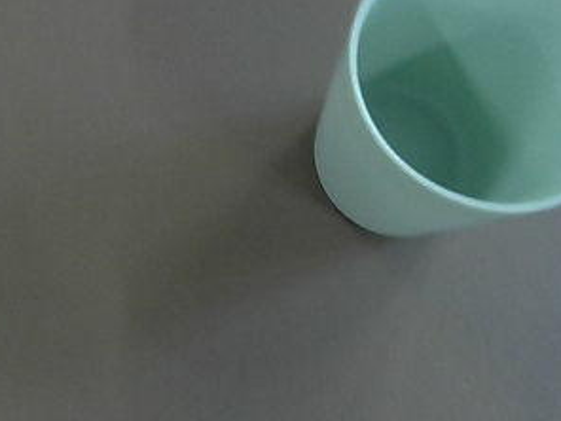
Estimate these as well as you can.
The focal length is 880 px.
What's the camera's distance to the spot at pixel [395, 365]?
Around 11.2 inches
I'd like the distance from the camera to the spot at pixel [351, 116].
Around 8.8 inches
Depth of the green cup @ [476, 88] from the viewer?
Around 11.2 inches
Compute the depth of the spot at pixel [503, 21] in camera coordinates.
Around 10.1 inches
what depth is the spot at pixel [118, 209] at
Around 10.9 inches
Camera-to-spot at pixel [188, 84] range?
Around 11.4 inches
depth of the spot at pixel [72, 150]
Around 10.9 inches
